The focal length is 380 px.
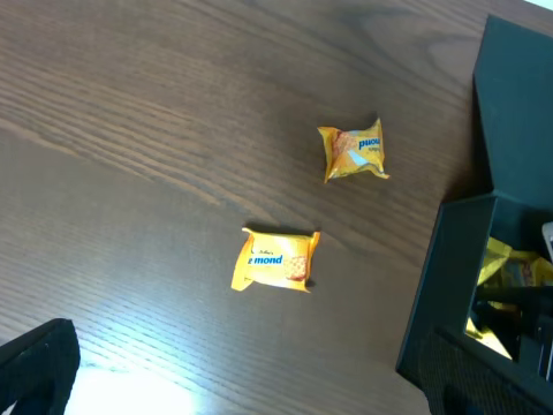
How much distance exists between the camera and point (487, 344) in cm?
37.6

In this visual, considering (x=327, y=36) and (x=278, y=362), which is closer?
(x=278, y=362)

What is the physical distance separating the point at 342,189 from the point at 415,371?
7.44 inches

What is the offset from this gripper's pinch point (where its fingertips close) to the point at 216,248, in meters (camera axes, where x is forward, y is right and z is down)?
(0.284, -0.054, 0.008)

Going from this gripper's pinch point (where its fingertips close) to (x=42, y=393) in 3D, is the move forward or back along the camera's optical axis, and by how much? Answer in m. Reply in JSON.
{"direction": "back", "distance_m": 0.017}

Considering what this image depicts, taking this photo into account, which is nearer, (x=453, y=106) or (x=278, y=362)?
(x=278, y=362)

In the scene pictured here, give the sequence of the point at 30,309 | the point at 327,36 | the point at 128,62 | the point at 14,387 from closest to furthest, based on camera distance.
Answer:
the point at 14,387 → the point at 30,309 → the point at 128,62 → the point at 327,36

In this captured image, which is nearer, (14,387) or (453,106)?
(14,387)

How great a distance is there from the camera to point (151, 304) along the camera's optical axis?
1.189 ft

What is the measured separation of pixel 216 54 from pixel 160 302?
0.887 ft

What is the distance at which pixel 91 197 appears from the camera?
1.207 feet

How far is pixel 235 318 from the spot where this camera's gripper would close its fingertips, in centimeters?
29.0

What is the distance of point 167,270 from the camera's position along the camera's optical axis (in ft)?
1.210

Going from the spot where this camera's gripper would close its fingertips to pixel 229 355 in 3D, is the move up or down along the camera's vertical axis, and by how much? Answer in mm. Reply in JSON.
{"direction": "down", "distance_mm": 112}

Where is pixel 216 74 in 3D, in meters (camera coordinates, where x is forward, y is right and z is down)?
(0.404, -0.066, -0.145)

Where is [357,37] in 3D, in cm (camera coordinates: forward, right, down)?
(43.3, 9.2, -19.3)

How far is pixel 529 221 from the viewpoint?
371 mm

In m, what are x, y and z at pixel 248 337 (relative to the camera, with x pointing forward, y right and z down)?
(0.371, -0.029, 0.129)

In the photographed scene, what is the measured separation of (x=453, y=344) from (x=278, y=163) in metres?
0.326

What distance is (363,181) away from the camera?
409mm

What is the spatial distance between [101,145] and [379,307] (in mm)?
333

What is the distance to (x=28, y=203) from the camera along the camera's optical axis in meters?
0.358

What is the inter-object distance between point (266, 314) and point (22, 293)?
24.2 centimetres

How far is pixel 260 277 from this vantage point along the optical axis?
356 mm

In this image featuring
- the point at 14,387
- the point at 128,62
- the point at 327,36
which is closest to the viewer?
the point at 14,387

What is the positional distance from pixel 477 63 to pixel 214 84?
0.991 ft

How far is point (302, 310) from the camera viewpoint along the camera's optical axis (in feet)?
1.254
